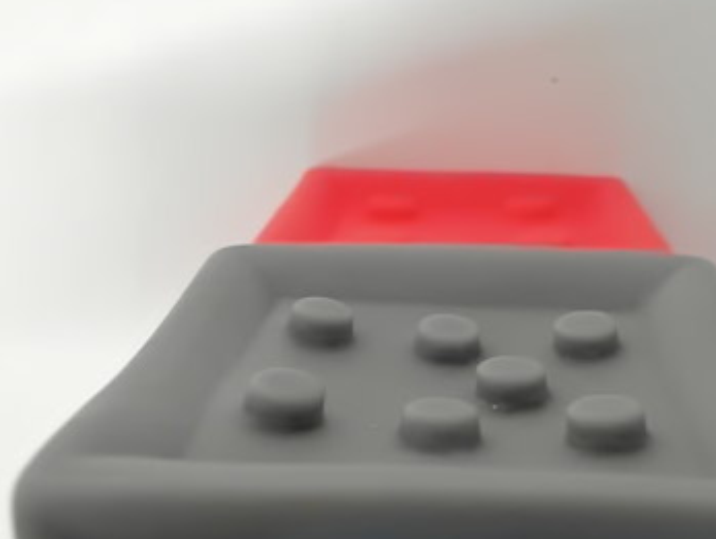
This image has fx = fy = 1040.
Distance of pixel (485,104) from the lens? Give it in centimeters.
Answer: 17.0 centimeters
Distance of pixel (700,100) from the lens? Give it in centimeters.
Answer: 16.6 centimeters
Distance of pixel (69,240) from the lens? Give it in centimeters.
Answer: 18.5 centimeters
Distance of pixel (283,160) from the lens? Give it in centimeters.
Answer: 17.7 centimeters
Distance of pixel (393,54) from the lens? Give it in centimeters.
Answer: 17.0 centimeters
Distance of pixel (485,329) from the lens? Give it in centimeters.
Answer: 9.5 centimeters
